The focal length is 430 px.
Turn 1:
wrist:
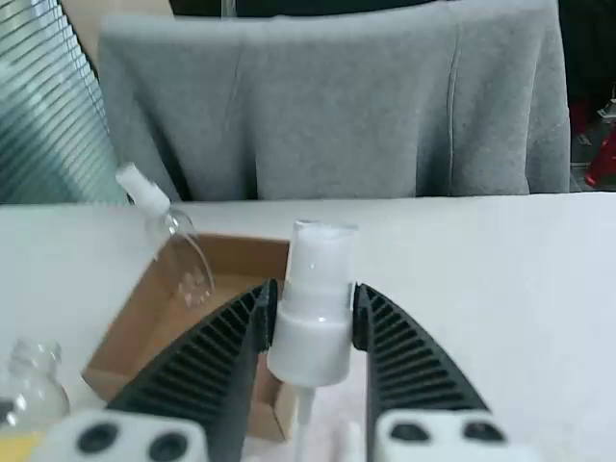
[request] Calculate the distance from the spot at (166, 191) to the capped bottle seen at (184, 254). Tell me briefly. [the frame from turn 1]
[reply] Just about 17.6 cm.
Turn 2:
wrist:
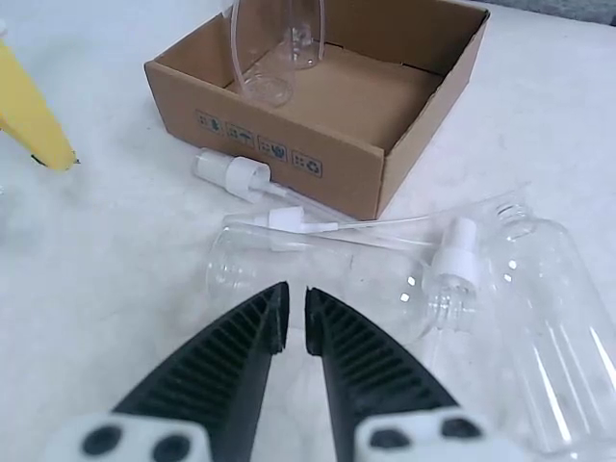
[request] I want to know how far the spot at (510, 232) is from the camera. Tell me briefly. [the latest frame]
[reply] 23.5 cm or so.
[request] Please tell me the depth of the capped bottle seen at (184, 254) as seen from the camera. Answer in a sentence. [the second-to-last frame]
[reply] The capped bottle seen at (184, 254) sits about 39.1 cm away.
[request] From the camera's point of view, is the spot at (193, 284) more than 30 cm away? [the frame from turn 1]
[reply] Yep.
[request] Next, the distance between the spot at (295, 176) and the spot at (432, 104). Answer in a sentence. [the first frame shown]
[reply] I get 16.4 cm.
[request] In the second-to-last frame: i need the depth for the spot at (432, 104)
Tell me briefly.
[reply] Close to 42.1 cm.
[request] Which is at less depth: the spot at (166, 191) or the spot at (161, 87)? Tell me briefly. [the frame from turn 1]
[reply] Looks like the spot at (161, 87).
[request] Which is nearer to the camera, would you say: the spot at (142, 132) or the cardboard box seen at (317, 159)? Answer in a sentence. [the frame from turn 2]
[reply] It looks like the cardboard box seen at (317, 159) is nearer.
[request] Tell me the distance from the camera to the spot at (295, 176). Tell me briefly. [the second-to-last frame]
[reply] Looks like 48.7 cm.
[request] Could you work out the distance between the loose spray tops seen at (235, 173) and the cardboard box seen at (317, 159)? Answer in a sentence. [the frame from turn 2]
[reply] It comes to 5.3 cm.
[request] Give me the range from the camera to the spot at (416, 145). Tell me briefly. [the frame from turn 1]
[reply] 44.4 cm or so.
